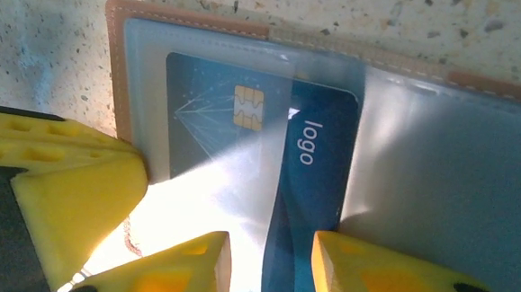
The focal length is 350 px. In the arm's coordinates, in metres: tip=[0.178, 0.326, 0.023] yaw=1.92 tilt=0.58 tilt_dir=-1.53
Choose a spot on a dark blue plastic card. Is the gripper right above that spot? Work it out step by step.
Dark blue plastic card: at (318, 135)
Where the gripper would land: (281, 240)
Error right in the picture: about 0.011 m
Error up in the picture: about 0.032 m
Picture right, in the arm's axes = (cos(yaw), sin(yaw)) = (cos(1.92), sin(1.92)) = (-0.342, 0.940)
Picture up, in the arm's axes = (-sin(yaw), cos(yaw)) = (-0.940, -0.342)
Move = error right * picture right + error up * picture up = 0.011 * (-0.342, 0.940) + 0.032 * (-0.940, -0.342) = (-0.034, -0.001) m
Goal = tip + move = (0.178, 0.326) + (-0.034, -0.001) = (0.144, 0.325) m
Distance to move = sqrt((-0.034)^2 + (-0.001)^2) = 0.034 m
Lined up (within 0.02 m)? 0.034 >= 0.02, so no
